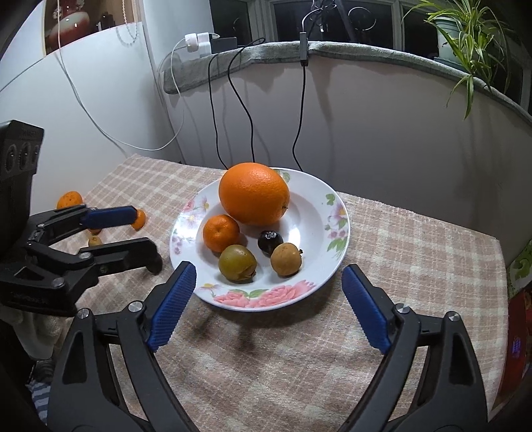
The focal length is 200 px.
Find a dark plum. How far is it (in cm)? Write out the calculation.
Pixel: (270, 241)
Edge pixels: (261, 250), (277, 232)
Apparent size = √((277 - 261)² + (250 - 232)²) = 24 px
True size ≈ 2.3 cm
Distance from the camera = focal length × true size / apparent size = 200 × 2.3 / 24 = 19.2 cm
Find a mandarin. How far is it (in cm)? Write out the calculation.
Pixel: (221, 233)
Edge pixels: (204, 243), (237, 223)
Apparent size = √((237 - 204)² + (243 - 223)²) = 39 px
True size ≈ 3.9 cm
Distance from the camera = focal length × true size / apparent size = 200 × 3.9 / 39 = 20.0 cm
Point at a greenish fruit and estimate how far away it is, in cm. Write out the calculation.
Pixel: (237, 263)
Edge pixels: (218, 260), (256, 267)
Apparent size = √((256 - 218)² + (267 - 260)²) = 39 px
True size ≈ 3.3 cm
Distance from the camera = focal length × true size / apparent size = 200 × 3.3 / 39 = 16.9 cm
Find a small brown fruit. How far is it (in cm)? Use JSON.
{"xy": [95, 240], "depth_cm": 22.3}
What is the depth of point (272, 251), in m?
0.188
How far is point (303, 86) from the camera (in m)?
0.323
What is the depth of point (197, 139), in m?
0.567
